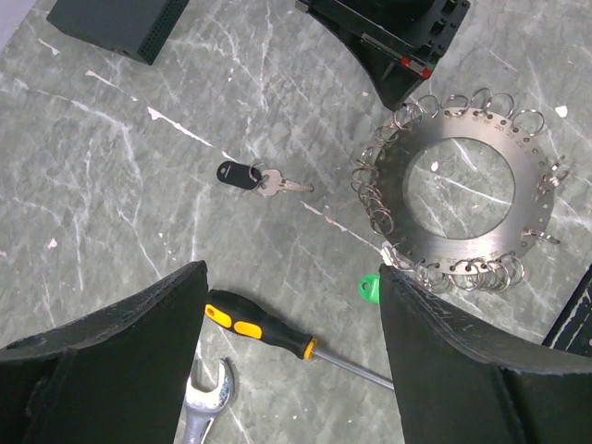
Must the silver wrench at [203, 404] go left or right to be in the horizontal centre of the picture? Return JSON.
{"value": "right"}
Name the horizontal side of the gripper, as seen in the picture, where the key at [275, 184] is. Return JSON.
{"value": "left"}
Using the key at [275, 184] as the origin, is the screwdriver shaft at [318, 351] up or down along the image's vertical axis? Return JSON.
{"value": "down"}
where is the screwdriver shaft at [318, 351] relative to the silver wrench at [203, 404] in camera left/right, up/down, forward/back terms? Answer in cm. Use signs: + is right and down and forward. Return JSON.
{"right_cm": 9.6, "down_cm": -4.9, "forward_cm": -1.3}
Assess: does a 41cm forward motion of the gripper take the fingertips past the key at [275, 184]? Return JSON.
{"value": true}
